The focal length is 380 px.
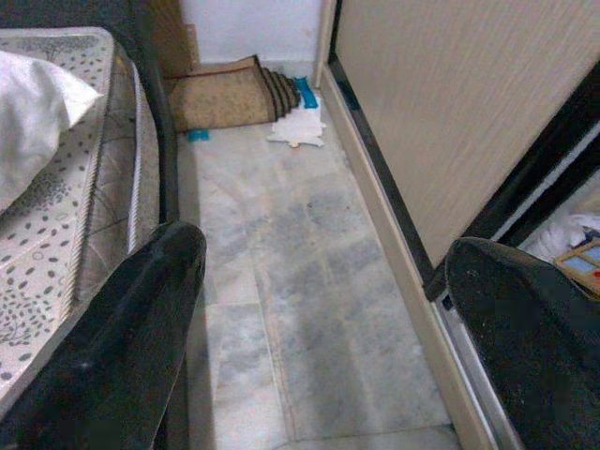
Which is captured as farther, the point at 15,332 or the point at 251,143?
the point at 251,143

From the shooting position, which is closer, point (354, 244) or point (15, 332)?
point (15, 332)

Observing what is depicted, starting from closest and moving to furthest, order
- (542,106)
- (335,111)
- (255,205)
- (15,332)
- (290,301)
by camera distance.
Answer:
(15,332) → (542,106) → (290,301) → (255,205) → (335,111)

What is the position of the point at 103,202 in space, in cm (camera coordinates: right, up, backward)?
(-23.0, 2.7, -44.3)

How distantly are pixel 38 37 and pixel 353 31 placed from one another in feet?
2.245

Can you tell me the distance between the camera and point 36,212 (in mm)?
407

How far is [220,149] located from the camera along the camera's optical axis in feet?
3.411

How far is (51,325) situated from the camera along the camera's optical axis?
33.3cm

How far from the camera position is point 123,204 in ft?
1.574

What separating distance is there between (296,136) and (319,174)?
0.149m

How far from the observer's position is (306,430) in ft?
2.204

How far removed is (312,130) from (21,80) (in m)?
0.825

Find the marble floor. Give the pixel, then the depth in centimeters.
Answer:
(310, 281), 83.7 centimeters

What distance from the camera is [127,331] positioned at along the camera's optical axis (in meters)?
0.061

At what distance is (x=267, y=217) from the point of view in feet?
3.029

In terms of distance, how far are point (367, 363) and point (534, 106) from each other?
1.732 feet

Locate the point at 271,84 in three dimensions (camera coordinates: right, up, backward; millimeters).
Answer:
(-89, 410, -1112)

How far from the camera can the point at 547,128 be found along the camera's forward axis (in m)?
0.435
